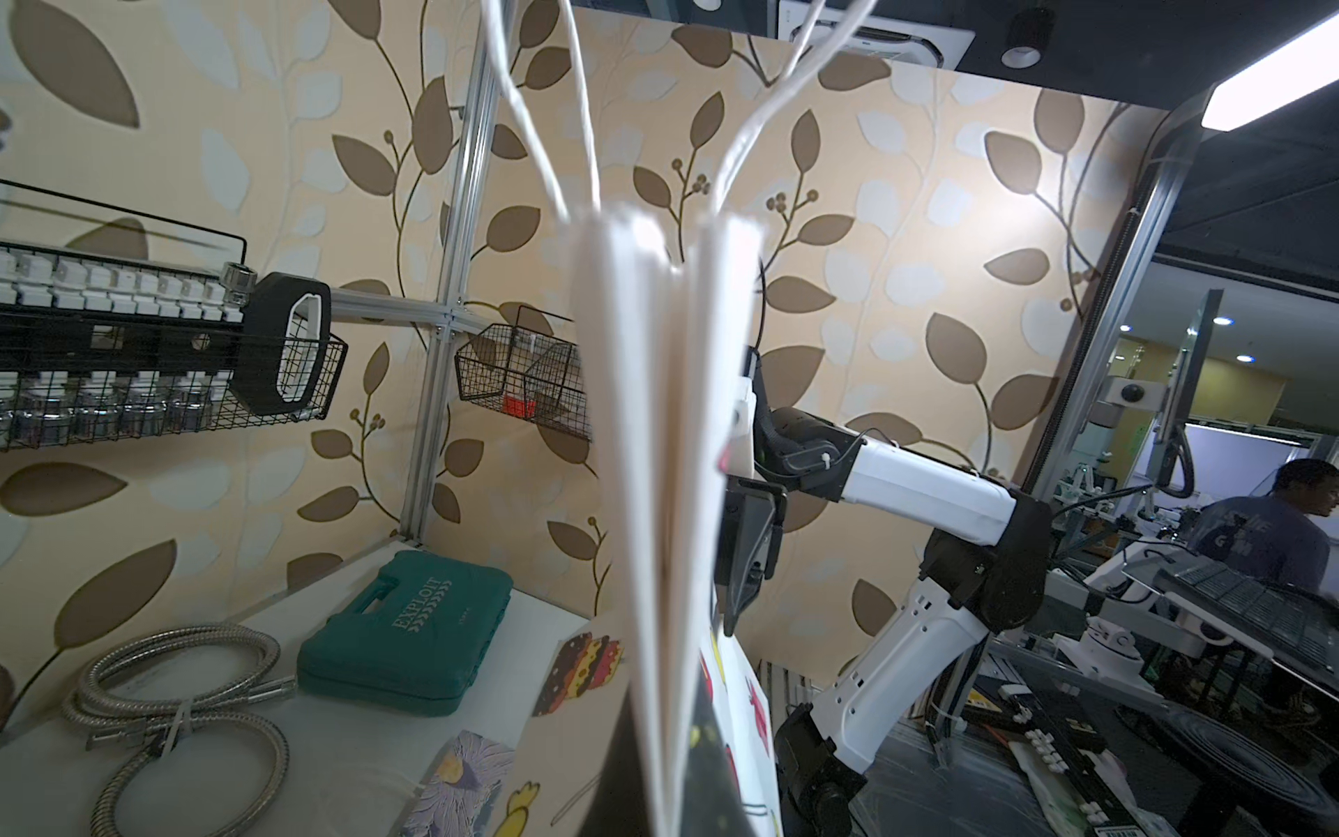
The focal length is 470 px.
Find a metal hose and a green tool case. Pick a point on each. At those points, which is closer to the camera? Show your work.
Metal hose: pixel (123, 719), depth ≈ 44.8 cm
Green tool case: pixel (402, 652), depth ≈ 56.9 cm
Comparison: 44.8 < 56.9
Answer: metal hose
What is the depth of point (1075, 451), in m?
0.678
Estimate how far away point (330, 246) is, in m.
0.634
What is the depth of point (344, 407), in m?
0.726
